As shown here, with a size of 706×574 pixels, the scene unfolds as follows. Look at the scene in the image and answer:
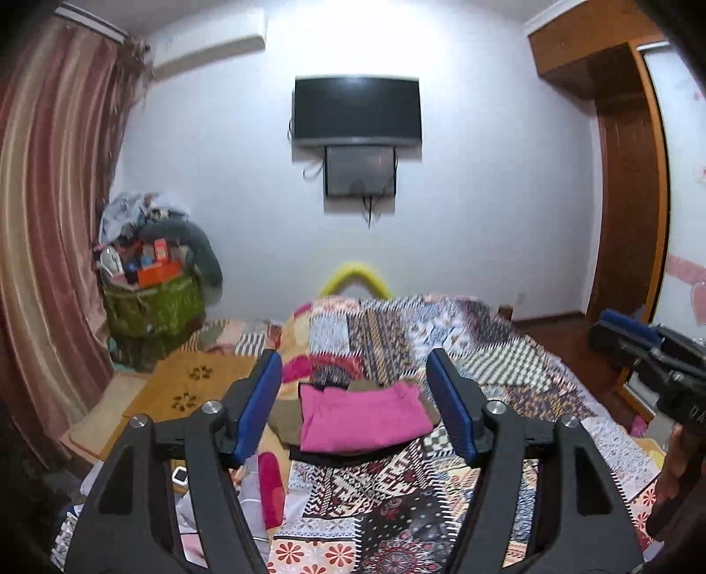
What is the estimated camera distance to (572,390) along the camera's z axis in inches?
20.03

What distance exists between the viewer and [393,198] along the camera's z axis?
60.53 inches

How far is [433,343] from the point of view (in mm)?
779

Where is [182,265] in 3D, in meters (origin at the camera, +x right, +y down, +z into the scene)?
(-1.002, -0.113, 1.348)

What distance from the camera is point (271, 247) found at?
1.58 m

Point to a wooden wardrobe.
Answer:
[626,199]

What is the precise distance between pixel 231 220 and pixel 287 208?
0.36m

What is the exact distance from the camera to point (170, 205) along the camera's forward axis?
1.35 meters

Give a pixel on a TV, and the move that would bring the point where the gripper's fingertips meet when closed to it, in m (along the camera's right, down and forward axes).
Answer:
(357, 112), offset (0.019, -0.990, 1.165)

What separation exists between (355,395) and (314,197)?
123.1cm

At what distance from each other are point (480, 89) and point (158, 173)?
7.334ft

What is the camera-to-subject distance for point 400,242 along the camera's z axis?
1621mm

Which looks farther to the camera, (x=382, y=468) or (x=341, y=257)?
(x=341, y=257)

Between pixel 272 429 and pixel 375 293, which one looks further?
pixel 375 293

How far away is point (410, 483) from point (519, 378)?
1.302ft

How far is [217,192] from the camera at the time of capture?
4.765 ft

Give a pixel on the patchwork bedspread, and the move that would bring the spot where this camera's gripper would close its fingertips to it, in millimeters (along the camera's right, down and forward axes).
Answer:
(397, 498), offset (64, 279, 173)

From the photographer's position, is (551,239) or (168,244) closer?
(168,244)

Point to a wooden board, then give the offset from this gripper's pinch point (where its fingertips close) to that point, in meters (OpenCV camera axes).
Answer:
(185, 388), offset (-0.475, 0.258, 0.488)

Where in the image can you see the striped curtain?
(44, 243)

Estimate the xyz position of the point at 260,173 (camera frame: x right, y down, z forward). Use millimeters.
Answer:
(-557, -658, 1444)

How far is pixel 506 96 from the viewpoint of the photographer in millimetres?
1333
